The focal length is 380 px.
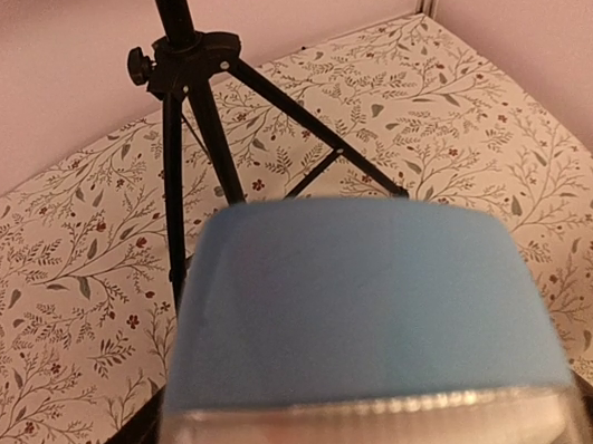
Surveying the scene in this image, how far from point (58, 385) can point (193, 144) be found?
0.383 meters

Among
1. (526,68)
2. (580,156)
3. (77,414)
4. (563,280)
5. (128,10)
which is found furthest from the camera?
(526,68)

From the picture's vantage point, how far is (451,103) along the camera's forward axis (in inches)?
21.77

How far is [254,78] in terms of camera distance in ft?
0.838

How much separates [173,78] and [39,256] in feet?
1.364

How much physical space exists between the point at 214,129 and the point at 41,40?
1.154 feet

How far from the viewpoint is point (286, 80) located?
0.597m

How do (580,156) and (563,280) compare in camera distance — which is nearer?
(563,280)

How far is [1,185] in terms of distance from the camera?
20.45 inches

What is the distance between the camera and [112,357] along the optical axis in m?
0.396

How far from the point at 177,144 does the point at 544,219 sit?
0.463 m

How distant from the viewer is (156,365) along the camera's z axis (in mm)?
391

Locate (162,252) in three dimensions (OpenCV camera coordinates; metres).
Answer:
(-0.168, 0.039, 0.459)

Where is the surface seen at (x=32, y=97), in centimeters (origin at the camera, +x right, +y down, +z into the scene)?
(-39.4, -17.8, 45.3)

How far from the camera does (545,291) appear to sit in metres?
0.394

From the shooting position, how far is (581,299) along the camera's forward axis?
38.1cm

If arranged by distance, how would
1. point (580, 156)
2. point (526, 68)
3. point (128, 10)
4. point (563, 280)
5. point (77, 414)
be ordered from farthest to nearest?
point (526, 68), point (580, 156), point (128, 10), point (563, 280), point (77, 414)

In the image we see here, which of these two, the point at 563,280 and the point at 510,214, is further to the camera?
the point at 510,214

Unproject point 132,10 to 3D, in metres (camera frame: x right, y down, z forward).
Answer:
(-0.235, -0.293, 0.445)

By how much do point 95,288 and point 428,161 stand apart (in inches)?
18.73

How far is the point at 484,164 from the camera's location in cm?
49.1

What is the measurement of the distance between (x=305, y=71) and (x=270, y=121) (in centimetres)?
12.5
